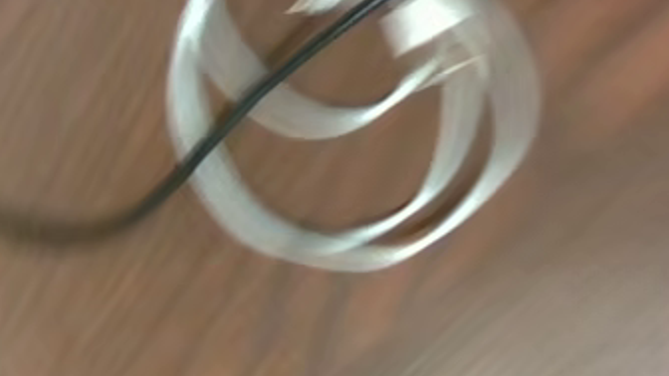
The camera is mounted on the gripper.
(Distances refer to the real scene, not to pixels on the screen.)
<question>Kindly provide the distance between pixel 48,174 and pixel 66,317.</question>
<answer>Around 6.4 cm</answer>
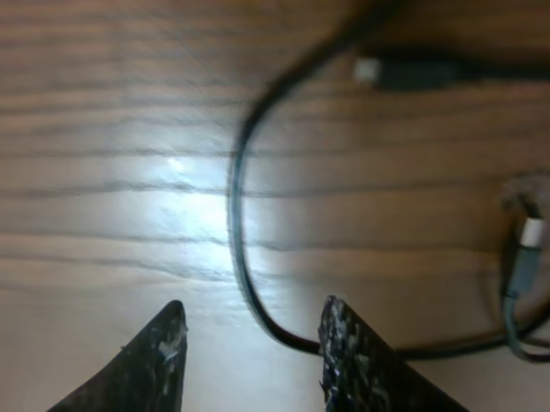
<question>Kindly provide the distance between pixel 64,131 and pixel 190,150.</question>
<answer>Around 4.3 cm</answer>
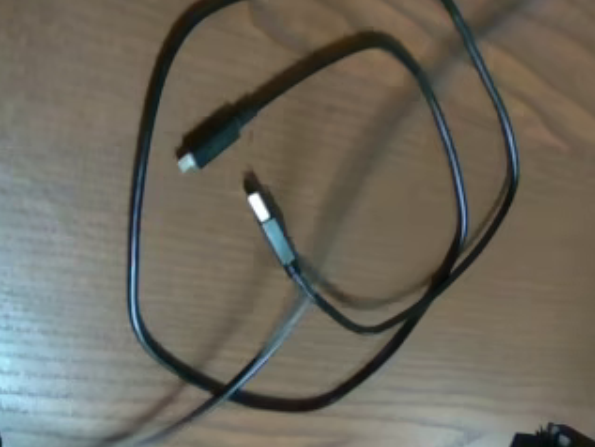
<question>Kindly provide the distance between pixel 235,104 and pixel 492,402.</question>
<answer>Around 26.4 cm</answer>
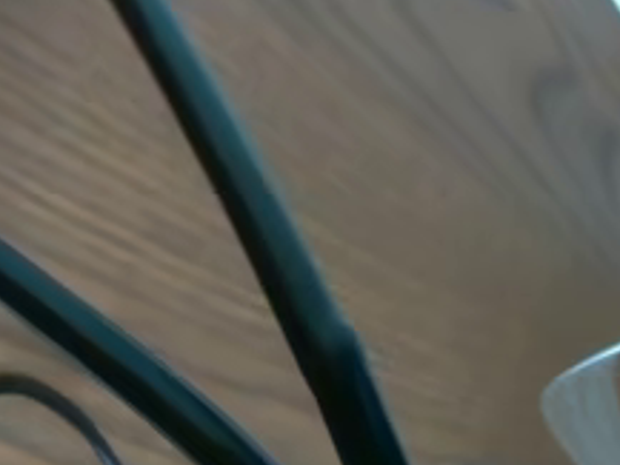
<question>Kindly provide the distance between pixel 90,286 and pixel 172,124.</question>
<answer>Around 6.4 cm</answer>
